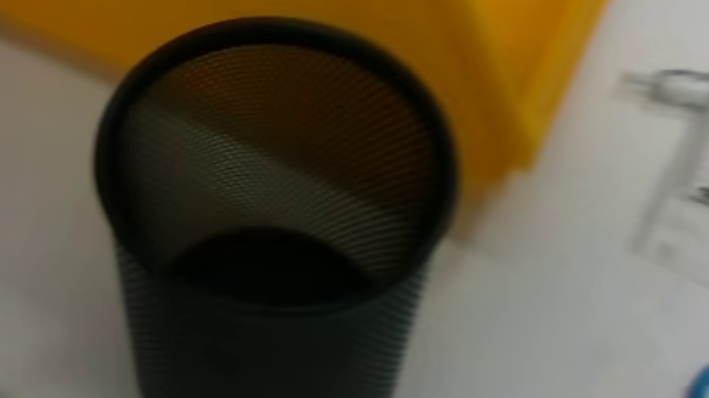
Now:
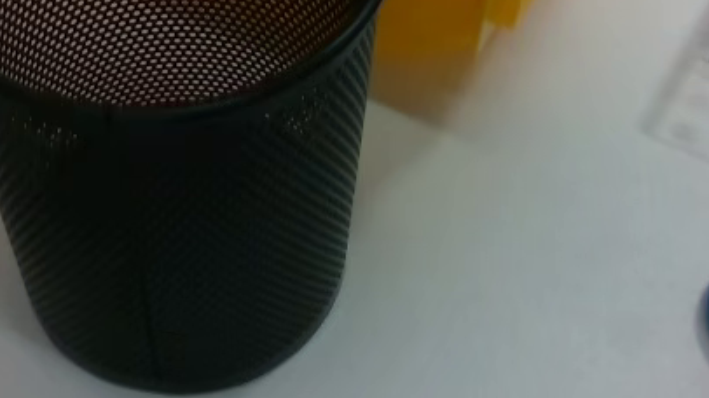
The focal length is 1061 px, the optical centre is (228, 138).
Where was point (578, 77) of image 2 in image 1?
[579, 201]
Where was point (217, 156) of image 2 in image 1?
[337, 332]
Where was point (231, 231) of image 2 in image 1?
[334, 373]
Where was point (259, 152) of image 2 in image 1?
[365, 325]
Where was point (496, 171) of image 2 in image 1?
[516, 286]
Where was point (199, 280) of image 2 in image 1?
out of view
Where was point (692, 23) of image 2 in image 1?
[670, 152]
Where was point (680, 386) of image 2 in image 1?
out of view
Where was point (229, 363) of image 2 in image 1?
out of view
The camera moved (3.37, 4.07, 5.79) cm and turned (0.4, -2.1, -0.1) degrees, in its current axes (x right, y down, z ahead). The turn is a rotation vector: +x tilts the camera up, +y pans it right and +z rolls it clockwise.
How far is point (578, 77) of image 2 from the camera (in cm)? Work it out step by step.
Same point in image 1: (579, 201)
Lens distortion: small
Corrected for the turn = (579, 201) rotated by (-0.4, 2.1, 0.1) degrees = (623, 210)
Disparity in y = 210 - 77 = 133 px
Pixels from centre = 210 - 138 = 72 px
Depth = (focal length * move down - pixels from centre * move ahead) / disparity = (1061 * 4.07 - 72 * 5.79) / 133 = (4318.27 - 416.88) / 133 = 3901.39 / 133 = 29.3 cm
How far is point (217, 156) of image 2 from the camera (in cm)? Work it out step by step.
Same point in image 1: (337, 332)
Lens distortion: small
Corrected for the turn = (337, 332) rotated by (-0.4, 2.1, 0.1) degrees = (376, 341)
Disparity in y = 341 - 156 = 185 px
Pixels from centre = 341 - 138 = 203 px
Depth = (focal length * move down - pixels from centre * move ahead) / disparity = (1061 * 4.07 - 203 * 5.79) / 185 = (4318.27 - 1175.37) / 185 = 3142.9 / 185 = 17.0 cm
